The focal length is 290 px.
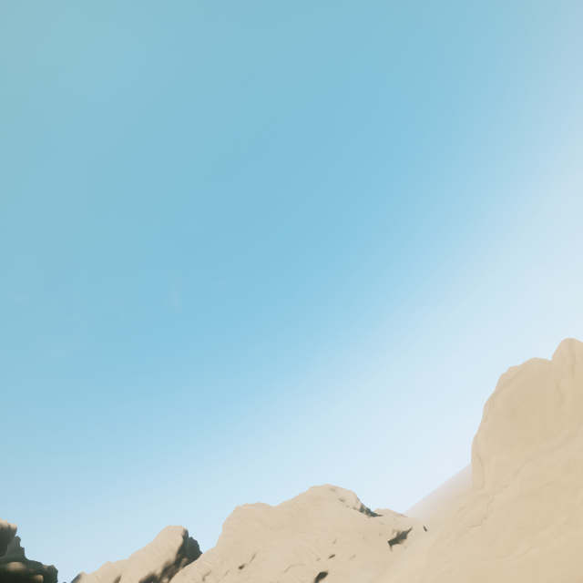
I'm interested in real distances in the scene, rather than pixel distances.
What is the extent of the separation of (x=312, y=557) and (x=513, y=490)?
184 ft

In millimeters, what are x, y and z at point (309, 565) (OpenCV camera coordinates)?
(3266, 50328, 53594)

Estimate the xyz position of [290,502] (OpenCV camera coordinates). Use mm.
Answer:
(-323, 49827, 68875)

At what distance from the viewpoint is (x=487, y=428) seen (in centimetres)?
1778

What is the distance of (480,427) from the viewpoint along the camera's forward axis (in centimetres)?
1836

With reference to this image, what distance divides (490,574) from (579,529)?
163 inches

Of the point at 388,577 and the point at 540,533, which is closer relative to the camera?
the point at 540,533

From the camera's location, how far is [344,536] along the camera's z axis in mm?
56250

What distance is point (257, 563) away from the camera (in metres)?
59.8

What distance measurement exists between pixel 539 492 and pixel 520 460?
105 inches

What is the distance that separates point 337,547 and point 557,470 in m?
58.5

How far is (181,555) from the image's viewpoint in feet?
245

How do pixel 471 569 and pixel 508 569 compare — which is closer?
pixel 508 569

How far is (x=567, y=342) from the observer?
1530 centimetres

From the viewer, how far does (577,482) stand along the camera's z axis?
12.3 m

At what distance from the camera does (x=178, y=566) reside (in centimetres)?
7219

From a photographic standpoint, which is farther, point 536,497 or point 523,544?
point 536,497

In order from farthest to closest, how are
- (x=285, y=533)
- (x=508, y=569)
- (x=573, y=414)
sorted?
1. (x=285, y=533)
2. (x=573, y=414)
3. (x=508, y=569)

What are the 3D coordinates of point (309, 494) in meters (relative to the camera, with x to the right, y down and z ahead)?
(4.19, 47.76, 68.69)

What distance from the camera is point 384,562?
162 feet

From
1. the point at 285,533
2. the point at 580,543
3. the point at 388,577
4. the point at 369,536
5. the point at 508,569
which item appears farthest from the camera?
the point at 285,533

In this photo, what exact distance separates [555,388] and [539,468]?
4308mm

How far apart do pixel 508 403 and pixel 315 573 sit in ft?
184
